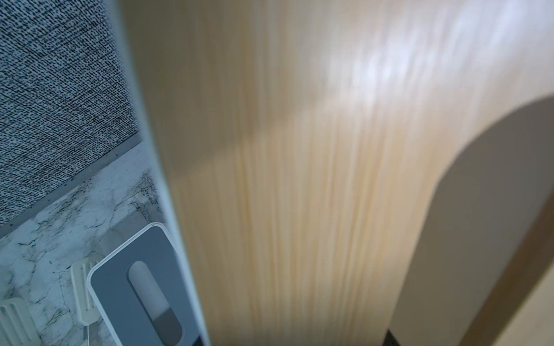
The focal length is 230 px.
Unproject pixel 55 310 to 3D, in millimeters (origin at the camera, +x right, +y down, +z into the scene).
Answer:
(-343, 201, 376)

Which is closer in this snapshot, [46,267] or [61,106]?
[61,106]

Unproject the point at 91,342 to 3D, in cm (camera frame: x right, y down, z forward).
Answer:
(-26.8, 23.1, 34.7)

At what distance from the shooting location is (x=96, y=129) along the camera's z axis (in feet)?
1.36

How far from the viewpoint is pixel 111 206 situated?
0.41 meters

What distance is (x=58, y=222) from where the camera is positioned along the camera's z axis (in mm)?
404

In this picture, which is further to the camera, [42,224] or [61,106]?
[42,224]

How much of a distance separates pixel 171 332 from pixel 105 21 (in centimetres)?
38.9

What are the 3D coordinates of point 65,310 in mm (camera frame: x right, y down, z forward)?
(-328, 200, 375)

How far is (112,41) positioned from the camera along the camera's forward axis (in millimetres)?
336

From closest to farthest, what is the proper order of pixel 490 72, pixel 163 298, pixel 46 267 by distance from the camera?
pixel 490 72 < pixel 163 298 < pixel 46 267

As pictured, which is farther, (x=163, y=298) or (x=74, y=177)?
(x=74, y=177)

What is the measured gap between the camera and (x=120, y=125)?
43.8cm

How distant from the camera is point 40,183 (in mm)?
422

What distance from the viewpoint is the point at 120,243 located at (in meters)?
0.39

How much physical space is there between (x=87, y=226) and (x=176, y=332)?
0.23 m

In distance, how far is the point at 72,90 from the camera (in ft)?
1.16

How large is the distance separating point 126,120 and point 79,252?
221 mm

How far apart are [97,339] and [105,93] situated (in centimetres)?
35.2

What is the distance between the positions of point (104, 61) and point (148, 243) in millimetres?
254

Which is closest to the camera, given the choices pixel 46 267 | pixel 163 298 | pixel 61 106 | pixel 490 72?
pixel 490 72

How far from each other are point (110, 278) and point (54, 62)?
275 millimetres

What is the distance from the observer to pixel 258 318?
0.164 feet
